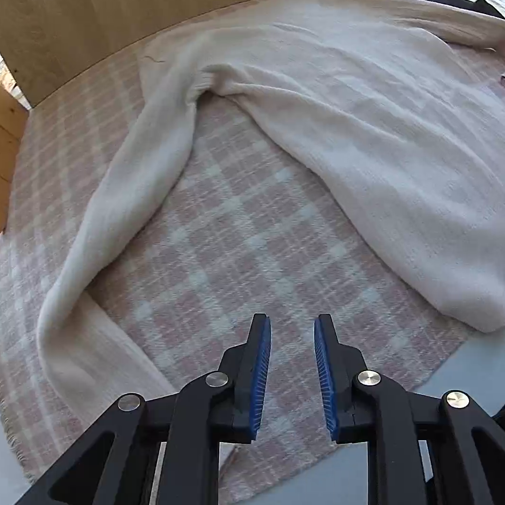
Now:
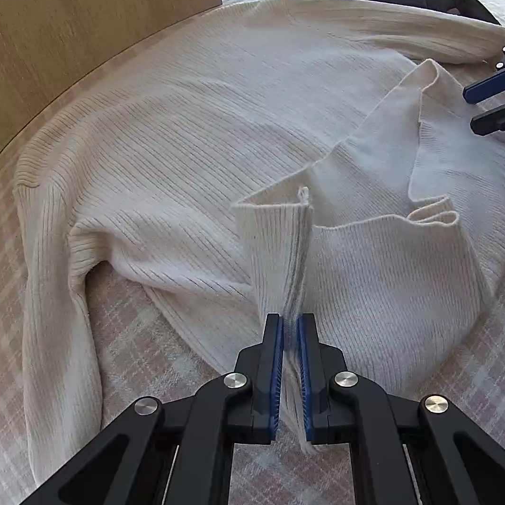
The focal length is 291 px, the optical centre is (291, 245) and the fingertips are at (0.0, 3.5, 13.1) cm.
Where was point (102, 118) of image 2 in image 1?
[217, 33]
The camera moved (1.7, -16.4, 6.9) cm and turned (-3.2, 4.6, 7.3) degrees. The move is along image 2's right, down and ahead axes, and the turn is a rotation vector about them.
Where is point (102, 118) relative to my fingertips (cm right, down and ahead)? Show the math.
Match in image 1: (217, 33)
Lens distortion: too large to triangulate
Depth ≈ 20.8 cm
Right of the camera ≈ -17.5 cm
Down from the camera ≈ -11.8 cm
Offset = (right, down, depth) - fingertips = (-17.5, -11.8, 20.8) - (0.0, 3.5, 13.1) = (-17.5, -15.3, 7.7) cm
Between the fingers? no
